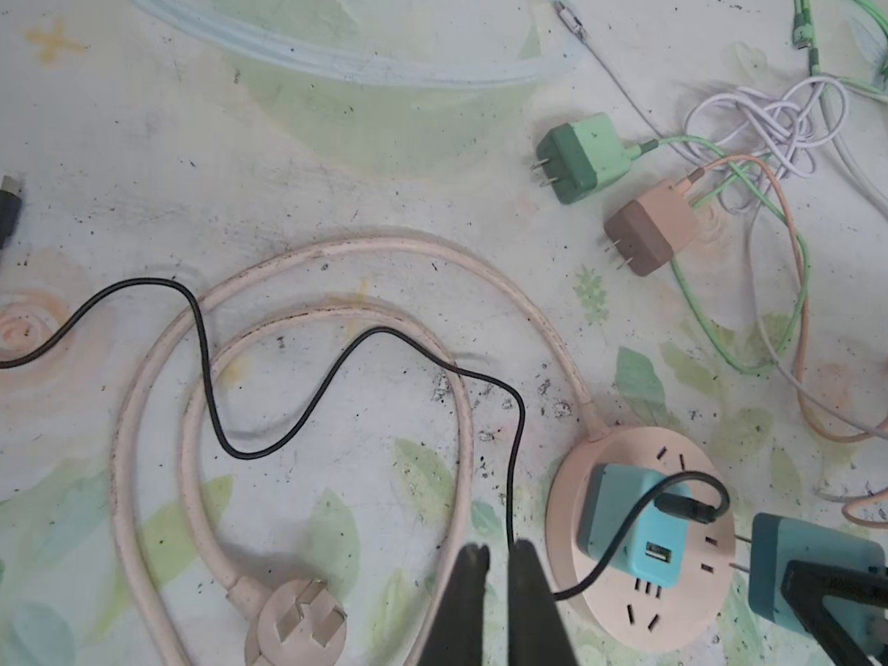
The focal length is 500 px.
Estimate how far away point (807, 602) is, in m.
0.199
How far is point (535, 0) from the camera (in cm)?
34.7
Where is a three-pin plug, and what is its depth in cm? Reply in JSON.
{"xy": [298, 629], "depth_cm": 19.5}
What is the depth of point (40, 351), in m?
0.200
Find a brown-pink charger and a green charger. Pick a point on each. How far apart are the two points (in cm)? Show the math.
Brown-pink charger: pixel (650, 234), depth ≈ 30.0 cm
Green charger: pixel (573, 164), depth ≈ 29.4 cm
Offset across the image ≈ 6.1 cm
Depth offset = 30.0 − 29.4 = 0.6 cm
Distance = √(offset across the image² + depth offset²) = √(6.1² + 0.6²) = 6.1 cm
